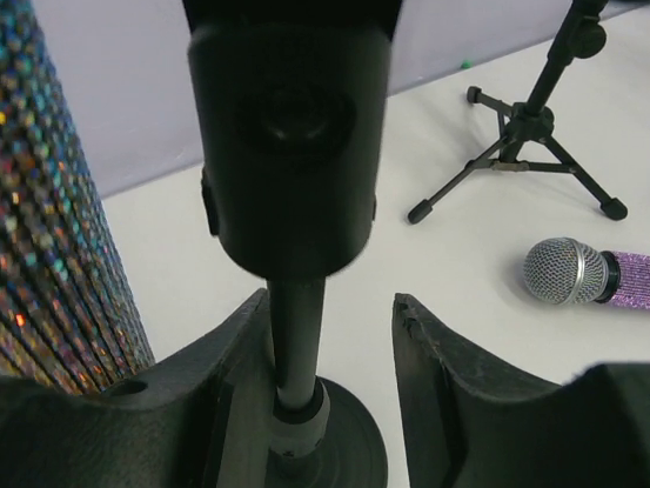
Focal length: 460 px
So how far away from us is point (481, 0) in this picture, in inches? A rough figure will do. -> 19
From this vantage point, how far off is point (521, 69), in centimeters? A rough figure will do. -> 52
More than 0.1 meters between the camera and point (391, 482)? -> yes
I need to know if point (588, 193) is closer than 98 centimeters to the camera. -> yes
